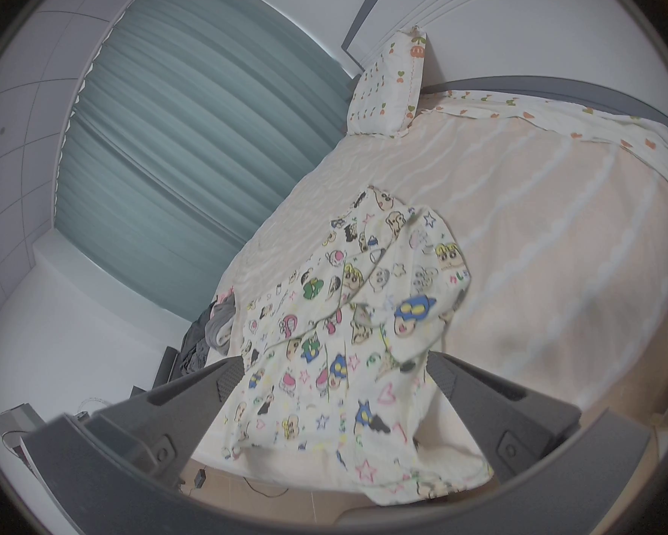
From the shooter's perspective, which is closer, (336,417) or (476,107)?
(336,417)

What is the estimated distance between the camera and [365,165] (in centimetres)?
59.1

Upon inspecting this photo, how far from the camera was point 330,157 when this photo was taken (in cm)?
105.1

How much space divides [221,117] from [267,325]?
157.1 cm

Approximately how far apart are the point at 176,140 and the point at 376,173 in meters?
1.705

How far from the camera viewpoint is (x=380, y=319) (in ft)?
0.798

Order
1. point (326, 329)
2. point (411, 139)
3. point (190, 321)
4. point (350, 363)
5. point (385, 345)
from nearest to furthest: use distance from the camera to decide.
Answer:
point (385, 345)
point (350, 363)
point (326, 329)
point (411, 139)
point (190, 321)

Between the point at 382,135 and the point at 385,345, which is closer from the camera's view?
the point at 385,345

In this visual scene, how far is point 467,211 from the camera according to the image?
0.244 m

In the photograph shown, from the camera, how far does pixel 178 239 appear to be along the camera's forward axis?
162.8 cm

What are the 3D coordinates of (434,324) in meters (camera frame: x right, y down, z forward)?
(0.105, 0.060, 0.190)

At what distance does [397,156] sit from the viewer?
47.4 centimetres

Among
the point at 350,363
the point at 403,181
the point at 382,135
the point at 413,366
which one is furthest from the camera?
the point at 382,135

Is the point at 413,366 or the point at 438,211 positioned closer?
the point at 413,366

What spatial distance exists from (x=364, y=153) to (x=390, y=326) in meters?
0.677

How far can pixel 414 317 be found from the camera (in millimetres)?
195

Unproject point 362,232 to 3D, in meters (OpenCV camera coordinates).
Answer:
(0.054, -0.063, 0.356)

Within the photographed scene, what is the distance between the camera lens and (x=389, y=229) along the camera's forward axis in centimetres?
32.6

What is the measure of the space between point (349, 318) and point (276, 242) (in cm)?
66.9

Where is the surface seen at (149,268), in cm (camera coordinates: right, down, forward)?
(-210.8, 2.5, 169.6)

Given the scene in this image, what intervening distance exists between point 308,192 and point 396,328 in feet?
2.906

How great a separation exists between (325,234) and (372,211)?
20.0 cm

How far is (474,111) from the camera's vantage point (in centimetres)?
32.2
